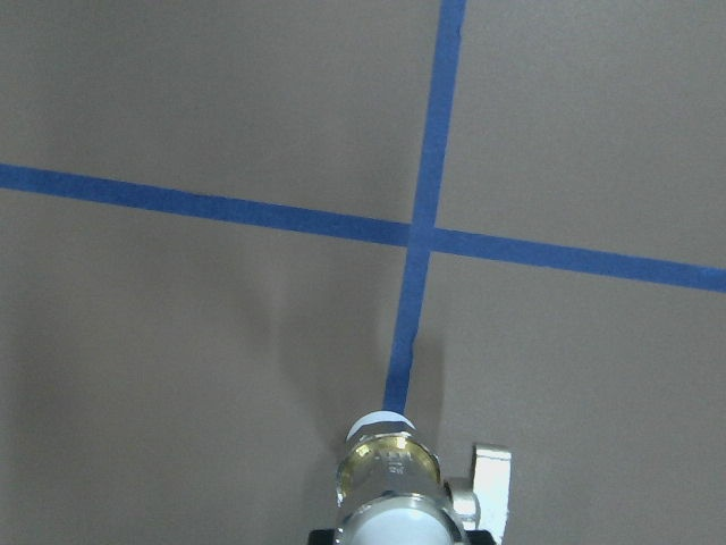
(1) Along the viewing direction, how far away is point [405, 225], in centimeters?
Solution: 22.2 cm, roughly.
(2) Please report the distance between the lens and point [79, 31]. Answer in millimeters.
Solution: 210 mm from the camera.
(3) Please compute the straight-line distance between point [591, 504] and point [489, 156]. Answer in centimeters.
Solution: I get 16.5 cm.
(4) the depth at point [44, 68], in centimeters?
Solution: That's 21.2 cm.
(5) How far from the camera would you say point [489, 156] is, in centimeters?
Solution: I'd estimate 21.9 cm.
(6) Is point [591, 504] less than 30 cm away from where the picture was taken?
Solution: Yes
